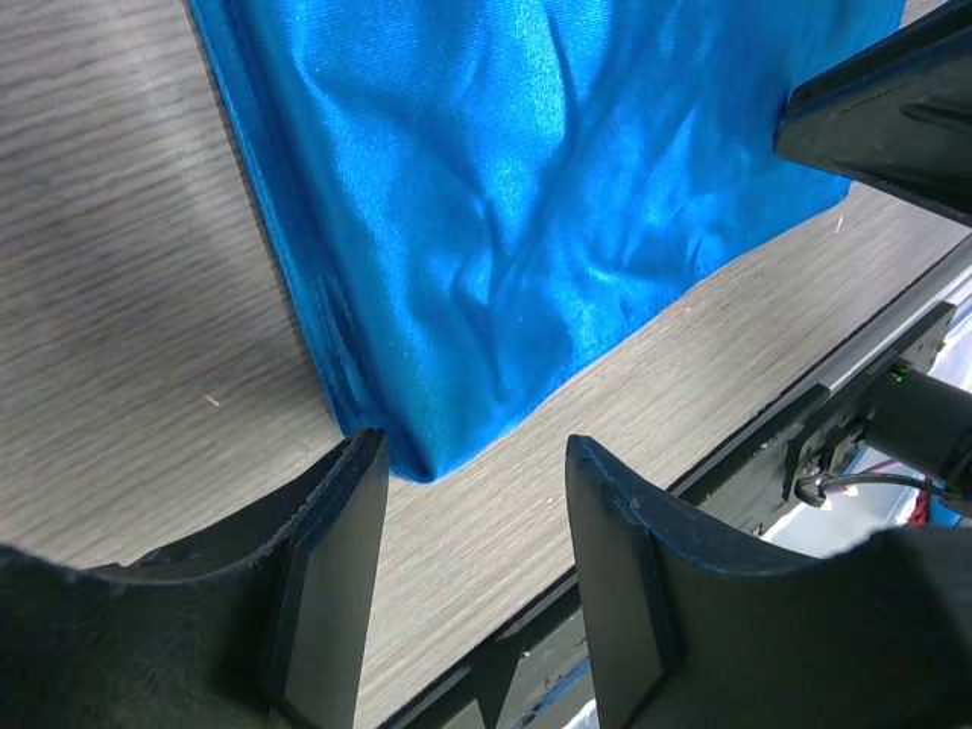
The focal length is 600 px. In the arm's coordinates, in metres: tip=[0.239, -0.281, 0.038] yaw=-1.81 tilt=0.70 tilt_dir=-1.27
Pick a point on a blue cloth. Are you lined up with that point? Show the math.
Blue cloth: at (494, 181)
Where the gripper would land, going straight down: (436, 408)
Offset right in the image ≈ 0.021 m
Offset up in the image ≈ 0.057 m
Image right, in the arm's axes = (cos(yaw), sin(yaw)) = (cos(-1.81), sin(-1.81)) = (-0.237, -0.972)
Image up, in the arm's axes = (-sin(yaw), cos(yaw)) = (0.972, -0.237)
Move = offset right * image right + offset up * image up = 0.021 * (-0.237, -0.972) + 0.057 * (0.972, -0.237) = (0.050, -0.034) m
New position = tip + move = (0.239, -0.281) + (0.050, -0.034) = (0.289, -0.315) m
Distance to move = sqrt(0.050^2 + (-0.034)^2) = 0.060 m
Lined up (within 0.02 m)? 0.060 >= 0.02, so no
